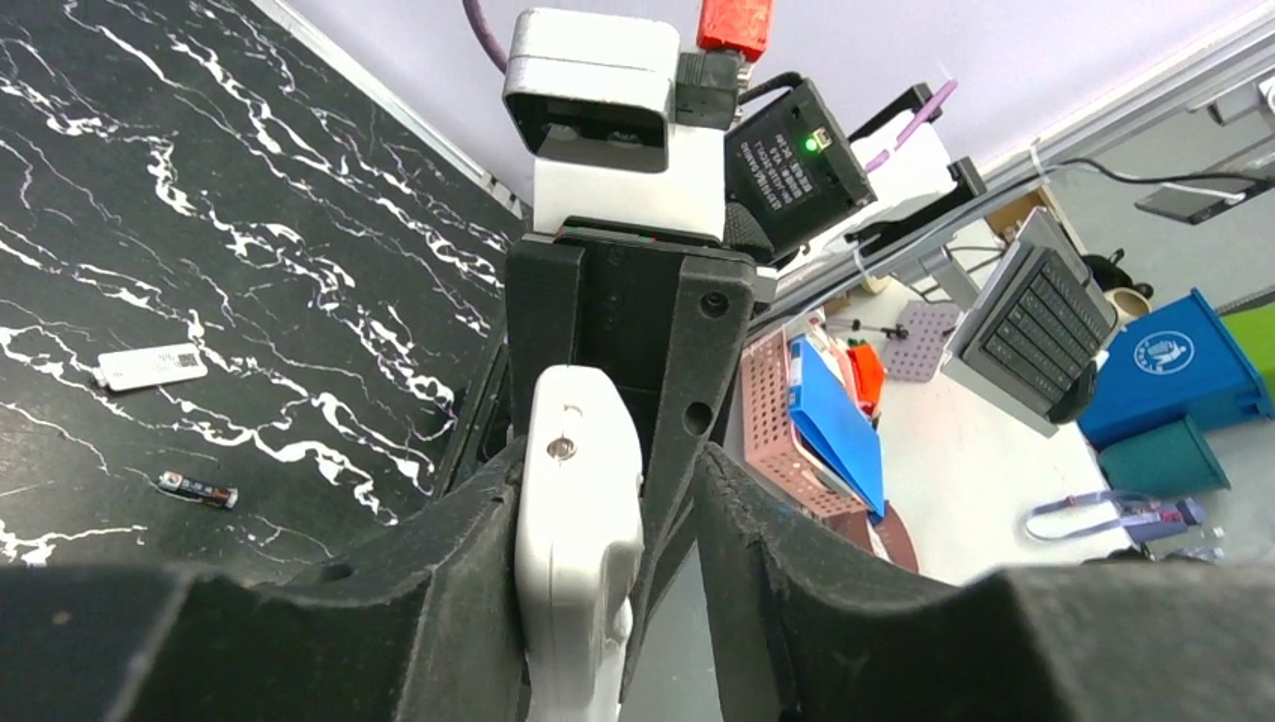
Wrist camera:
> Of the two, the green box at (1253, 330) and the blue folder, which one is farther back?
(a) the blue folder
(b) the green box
b
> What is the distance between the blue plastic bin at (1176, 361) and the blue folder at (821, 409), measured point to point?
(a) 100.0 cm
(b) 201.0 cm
b
